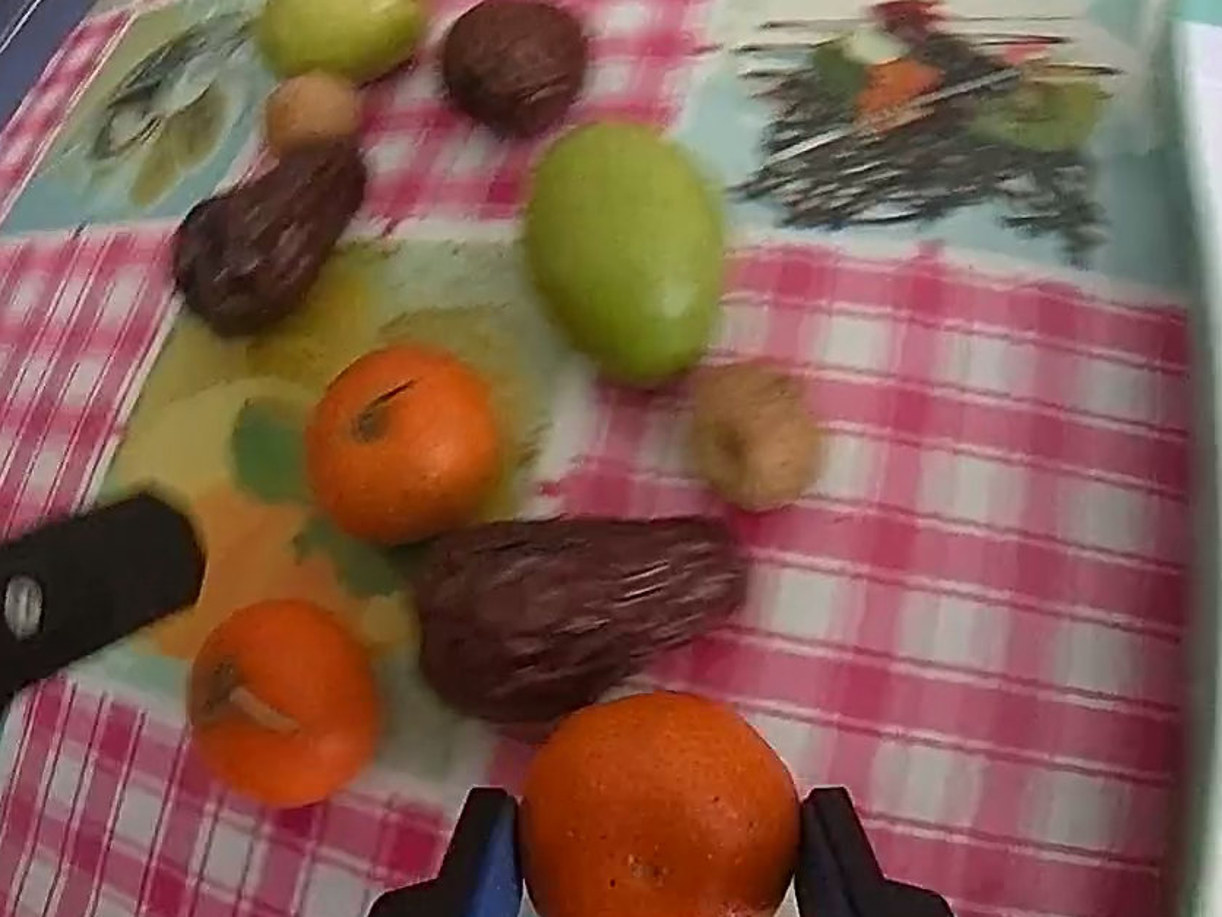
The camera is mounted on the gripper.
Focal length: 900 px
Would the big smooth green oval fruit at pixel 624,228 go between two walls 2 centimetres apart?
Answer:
no
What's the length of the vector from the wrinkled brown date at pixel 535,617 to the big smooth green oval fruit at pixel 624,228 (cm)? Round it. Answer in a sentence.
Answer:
The direct distance between the wrinkled brown date at pixel 535,617 and the big smooth green oval fruit at pixel 624,228 works out to 7 centimetres.
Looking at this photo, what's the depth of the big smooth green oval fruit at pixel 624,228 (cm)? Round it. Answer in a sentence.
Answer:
The camera sees the big smooth green oval fruit at pixel 624,228 at a depth of 15 centimetres.
